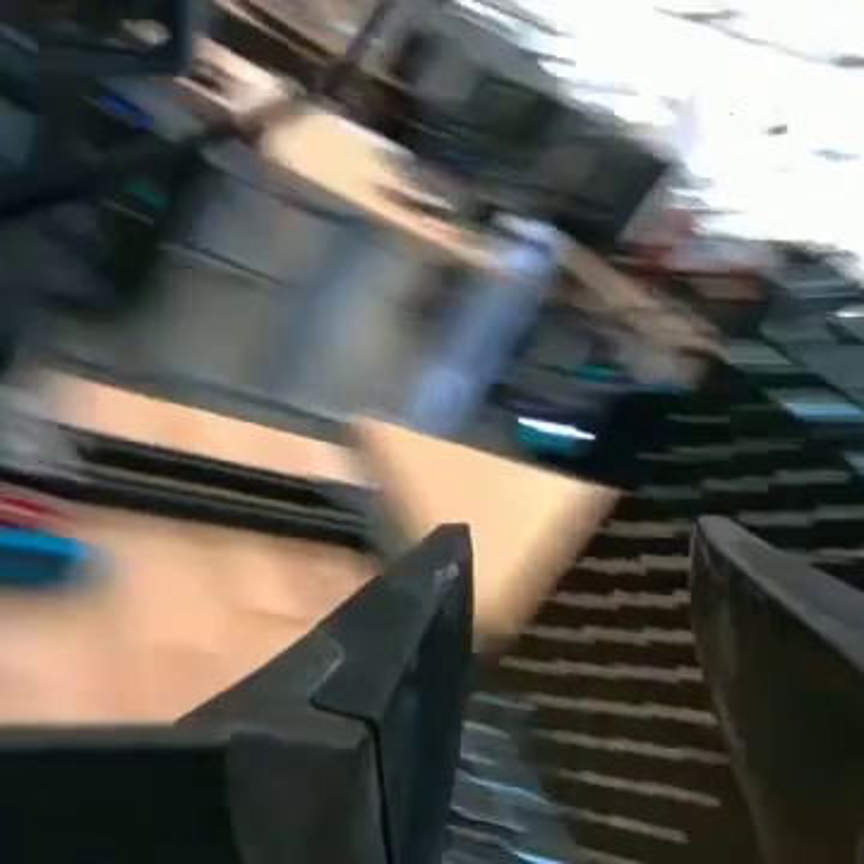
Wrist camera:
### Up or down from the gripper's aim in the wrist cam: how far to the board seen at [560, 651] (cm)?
down by 20.7

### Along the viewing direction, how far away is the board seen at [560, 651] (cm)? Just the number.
42.1

